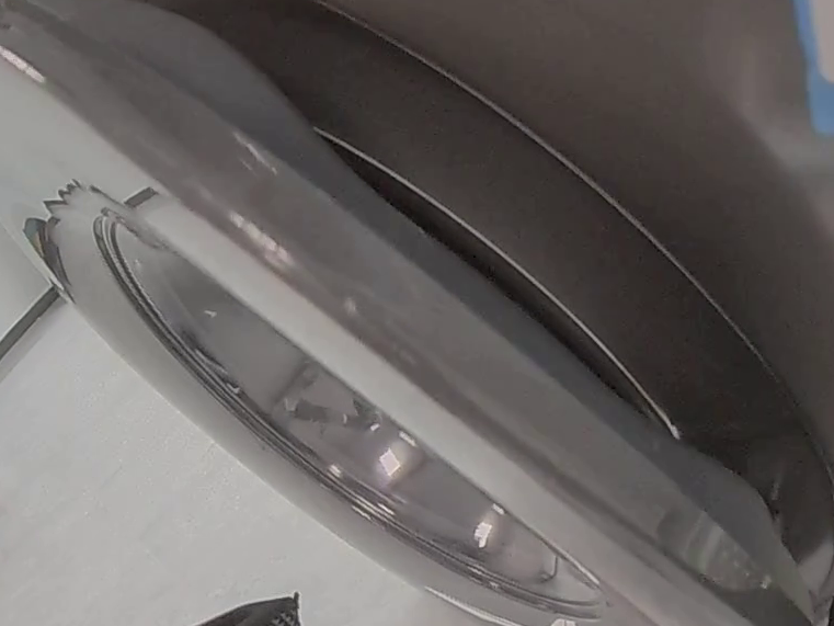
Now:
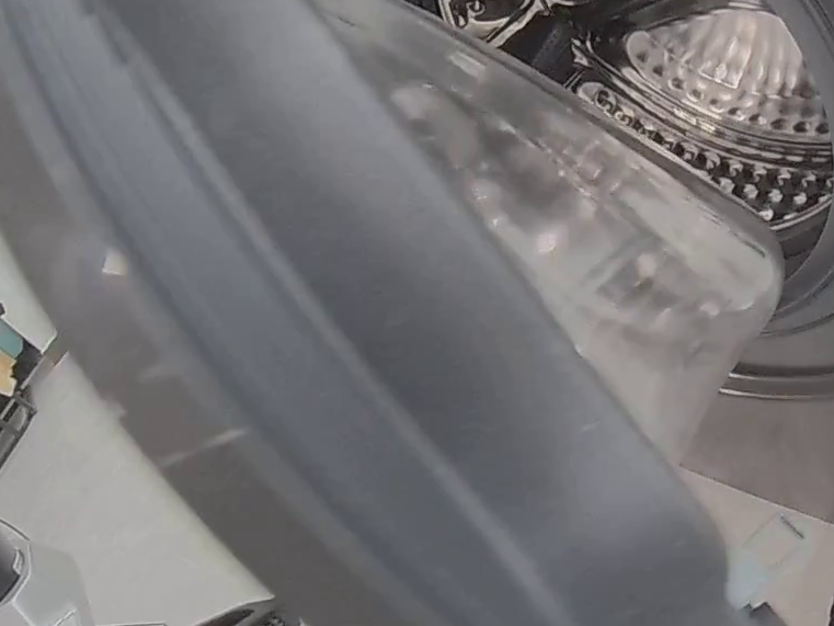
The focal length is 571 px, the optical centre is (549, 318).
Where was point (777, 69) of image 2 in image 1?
hidden
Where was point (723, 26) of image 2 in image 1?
hidden
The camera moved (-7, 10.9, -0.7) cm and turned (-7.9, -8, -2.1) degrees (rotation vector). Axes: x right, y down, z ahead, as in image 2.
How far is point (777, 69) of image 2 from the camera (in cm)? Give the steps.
Match in image 1: hidden, so can't triangulate
Depth: about 49.6 cm
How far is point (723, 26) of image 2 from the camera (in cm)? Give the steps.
Match in image 1: hidden, so can't triangulate
Depth: about 49.7 cm
